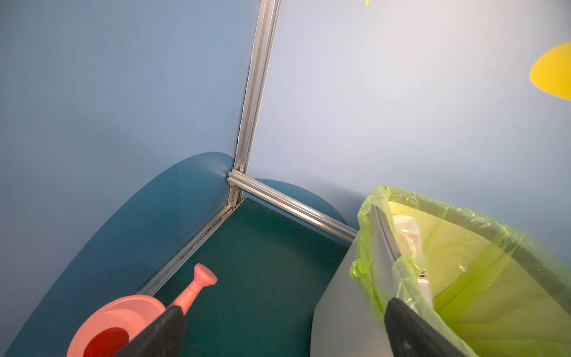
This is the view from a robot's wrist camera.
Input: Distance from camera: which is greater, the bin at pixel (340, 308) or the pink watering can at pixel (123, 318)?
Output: the bin
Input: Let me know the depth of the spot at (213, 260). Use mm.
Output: 459 millimeters
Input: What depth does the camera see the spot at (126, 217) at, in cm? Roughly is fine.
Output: 31 centimeters
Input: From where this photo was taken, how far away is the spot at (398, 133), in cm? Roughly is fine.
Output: 43 centimeters
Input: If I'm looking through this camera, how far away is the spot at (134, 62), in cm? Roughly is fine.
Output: 24 centimeters
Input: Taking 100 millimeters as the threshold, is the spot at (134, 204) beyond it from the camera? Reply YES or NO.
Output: YES
